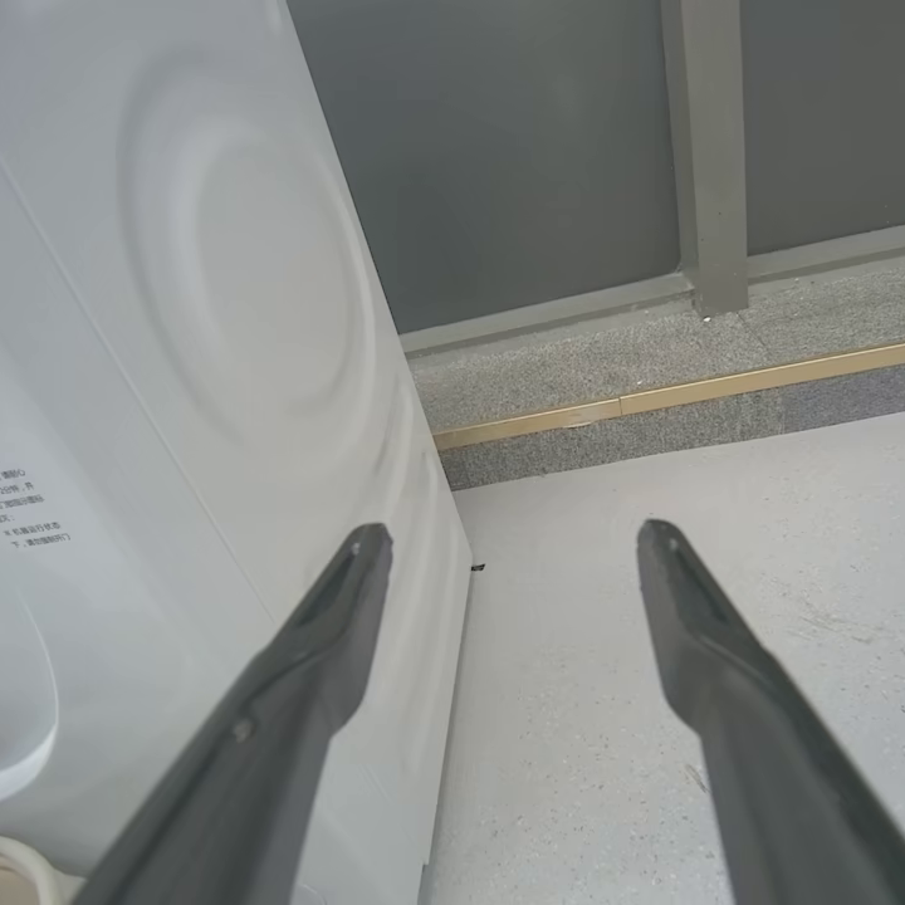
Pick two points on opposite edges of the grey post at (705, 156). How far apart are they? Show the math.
Actual size ≈ 10.1 cm
Opposite edges: (674, 158), (743, 155)
Apparent size = √((743 - 674)² + (158 - 155)²) = 69 px
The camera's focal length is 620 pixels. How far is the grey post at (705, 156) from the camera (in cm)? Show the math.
Depth = focal length · actual size / apparent size = 620 · 10.1 / 69 = 90.8 cm
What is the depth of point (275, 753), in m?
0.070
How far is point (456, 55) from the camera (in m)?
0.920
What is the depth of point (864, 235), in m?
1.068
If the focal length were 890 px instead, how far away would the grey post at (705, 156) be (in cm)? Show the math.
Depth = focal length · actual size / apparent size = 890 · 10.1 / 69 = 130.3 cm
